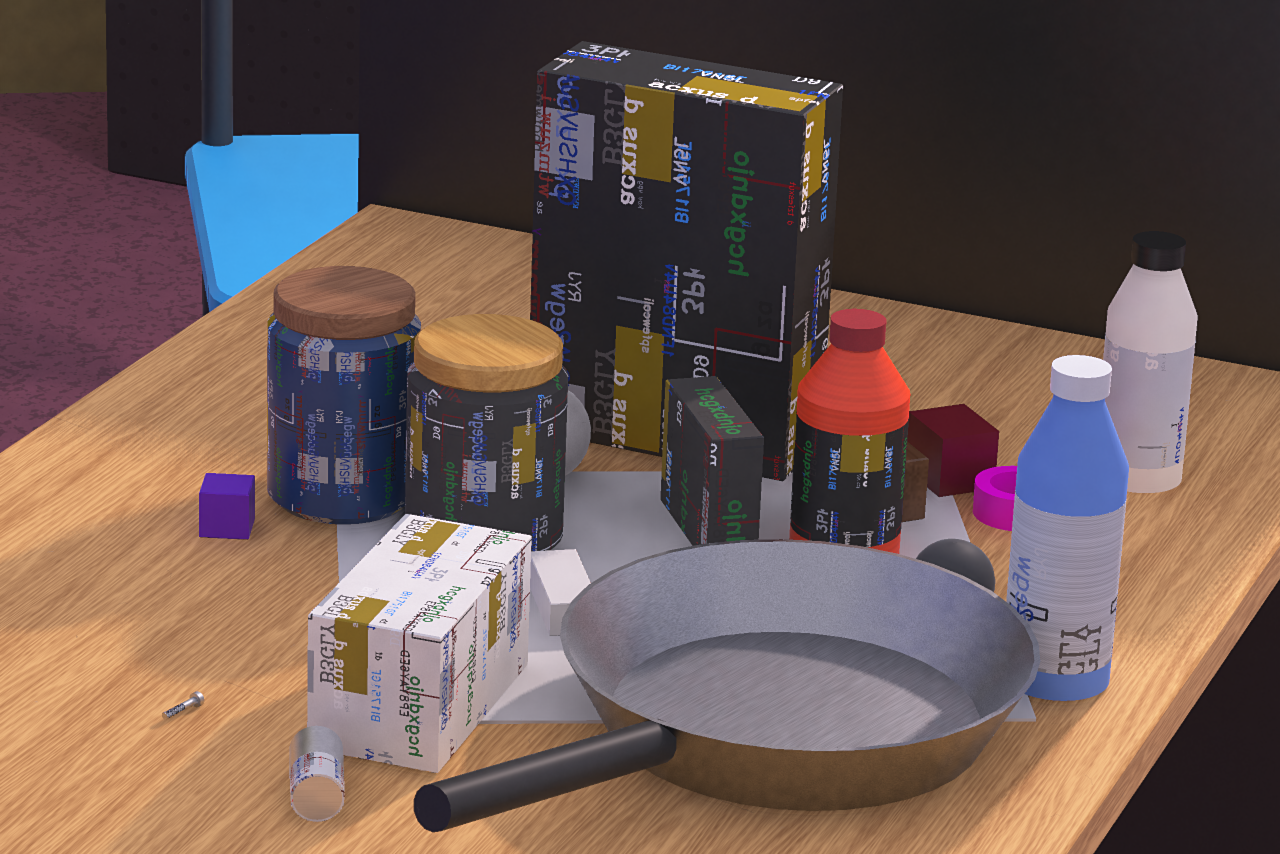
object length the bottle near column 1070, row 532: 0.2 meters.
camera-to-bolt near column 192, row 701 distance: 2.0 meters.
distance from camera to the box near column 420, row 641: 2.0 meters.
